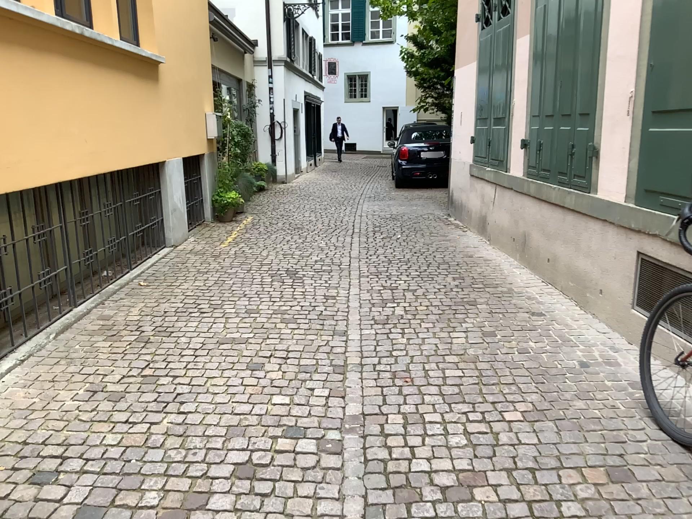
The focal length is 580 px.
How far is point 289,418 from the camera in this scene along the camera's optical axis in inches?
113

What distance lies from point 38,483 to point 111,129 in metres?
3.44

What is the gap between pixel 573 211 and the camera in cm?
452

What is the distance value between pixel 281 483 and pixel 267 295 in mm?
2653

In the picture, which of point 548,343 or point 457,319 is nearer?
point 548,343

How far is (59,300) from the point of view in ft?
14.3

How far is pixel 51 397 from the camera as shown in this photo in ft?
9.94

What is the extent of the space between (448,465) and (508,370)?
1.03 metres

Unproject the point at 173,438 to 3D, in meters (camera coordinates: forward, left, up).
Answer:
(2.68, 0.78, -0.83)

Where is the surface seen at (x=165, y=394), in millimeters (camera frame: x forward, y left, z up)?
(3092, 941, -724)

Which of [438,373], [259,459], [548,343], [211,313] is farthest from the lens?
[211,313]

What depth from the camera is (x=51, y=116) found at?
3.86 m

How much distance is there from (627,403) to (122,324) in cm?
327

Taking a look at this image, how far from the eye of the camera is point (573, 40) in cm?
443

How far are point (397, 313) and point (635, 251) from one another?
1.69 meters

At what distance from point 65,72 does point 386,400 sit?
3205 millimetres

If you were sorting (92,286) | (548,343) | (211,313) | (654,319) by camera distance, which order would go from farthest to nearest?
(92,286) → (211,313) → (548,343) → (654,319)

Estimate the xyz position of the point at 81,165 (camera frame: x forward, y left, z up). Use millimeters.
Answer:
(4359, 1961, 718)

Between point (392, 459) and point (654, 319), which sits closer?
point (392, 459)

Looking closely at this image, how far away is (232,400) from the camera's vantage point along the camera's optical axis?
9.99ft

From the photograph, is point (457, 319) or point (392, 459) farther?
point (457, 319)

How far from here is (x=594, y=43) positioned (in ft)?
13.3

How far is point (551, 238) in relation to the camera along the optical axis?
4988 mm
